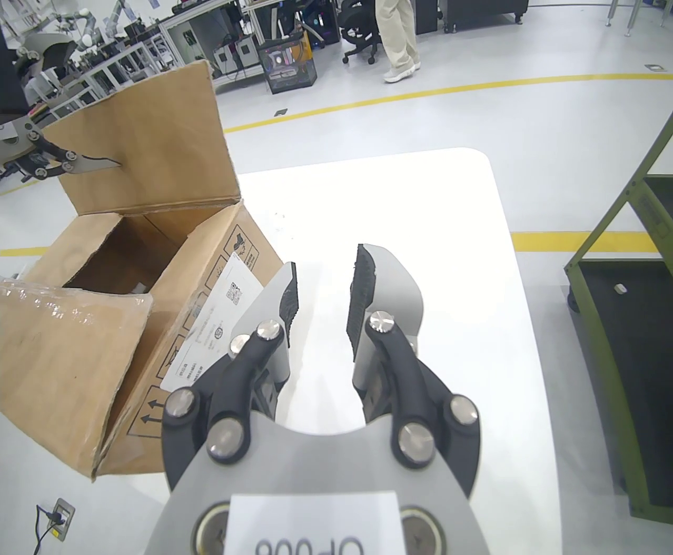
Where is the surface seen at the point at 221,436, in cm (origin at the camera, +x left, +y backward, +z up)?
(2.6, -5.6, -3.6)

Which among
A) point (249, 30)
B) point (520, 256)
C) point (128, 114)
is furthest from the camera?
point (249, 30)

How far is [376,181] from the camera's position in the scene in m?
0.455

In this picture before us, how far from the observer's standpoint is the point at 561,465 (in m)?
0.629

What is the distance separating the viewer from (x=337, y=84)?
7.237ft

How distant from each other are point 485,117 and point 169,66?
492.6 centimetres

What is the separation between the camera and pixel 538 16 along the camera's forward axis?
87.51 inches

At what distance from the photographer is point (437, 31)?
8.015 ft

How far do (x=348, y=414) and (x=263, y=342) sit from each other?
8.95 inches

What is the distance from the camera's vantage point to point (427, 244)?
357mm

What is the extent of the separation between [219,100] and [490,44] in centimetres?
282.0

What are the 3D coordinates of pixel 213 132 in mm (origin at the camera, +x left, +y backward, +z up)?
(115, -220, 135)

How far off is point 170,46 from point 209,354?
3.895 meters

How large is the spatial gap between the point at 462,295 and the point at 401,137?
1552 millimetres

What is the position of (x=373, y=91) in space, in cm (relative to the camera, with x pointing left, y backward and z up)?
(-29.5, -196.9, 152.5)

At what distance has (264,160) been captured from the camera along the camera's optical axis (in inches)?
69.33

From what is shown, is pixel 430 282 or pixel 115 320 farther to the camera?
pixel 430 282

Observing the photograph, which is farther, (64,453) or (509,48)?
(509,48)

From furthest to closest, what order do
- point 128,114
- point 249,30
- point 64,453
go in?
point 249,30 > point 128,114 > point 64,453

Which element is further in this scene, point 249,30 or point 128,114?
point 249,30

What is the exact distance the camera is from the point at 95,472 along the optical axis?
136 mm

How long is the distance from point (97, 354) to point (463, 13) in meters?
3.648

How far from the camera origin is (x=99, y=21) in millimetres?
2814
